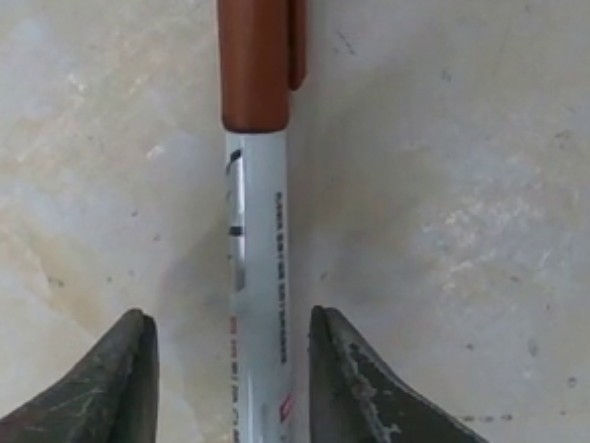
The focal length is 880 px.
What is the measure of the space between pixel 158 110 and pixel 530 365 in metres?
0.080

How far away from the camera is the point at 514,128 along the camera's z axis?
14.8 centimetres

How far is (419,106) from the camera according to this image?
0.484 ft

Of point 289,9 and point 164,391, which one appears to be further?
point 164,391

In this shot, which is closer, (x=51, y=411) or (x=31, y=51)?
(x=51, y=411)

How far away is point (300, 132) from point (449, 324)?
0.144ft

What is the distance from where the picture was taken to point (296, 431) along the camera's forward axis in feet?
0.539

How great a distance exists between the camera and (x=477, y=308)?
15.7cm

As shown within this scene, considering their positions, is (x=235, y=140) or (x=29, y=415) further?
(x=235, y=140)

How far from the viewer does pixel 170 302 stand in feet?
0.520

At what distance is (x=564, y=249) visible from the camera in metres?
0.154

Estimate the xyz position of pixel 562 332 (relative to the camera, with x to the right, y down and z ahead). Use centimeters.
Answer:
(4.7, 2.0, 15.8)

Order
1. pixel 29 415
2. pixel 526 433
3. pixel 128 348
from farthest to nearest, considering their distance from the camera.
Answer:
1. pixel 526 433
2. pixel 128 348
3. pixel 29 415

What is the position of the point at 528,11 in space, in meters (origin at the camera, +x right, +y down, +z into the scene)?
(0.038, -0.034, 0.143)

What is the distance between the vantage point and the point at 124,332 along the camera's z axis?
13.0cm

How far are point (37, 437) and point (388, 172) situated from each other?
0.265ft

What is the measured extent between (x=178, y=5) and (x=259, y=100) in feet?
0.073

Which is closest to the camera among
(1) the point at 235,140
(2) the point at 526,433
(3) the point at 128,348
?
(3) the point at 128,348

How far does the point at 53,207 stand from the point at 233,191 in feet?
0.111

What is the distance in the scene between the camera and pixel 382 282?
0.156m

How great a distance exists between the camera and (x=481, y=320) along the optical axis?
0.517 feet

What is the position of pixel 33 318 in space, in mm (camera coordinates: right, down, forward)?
(-49, 18, 160)

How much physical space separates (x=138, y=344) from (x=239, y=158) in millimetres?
35
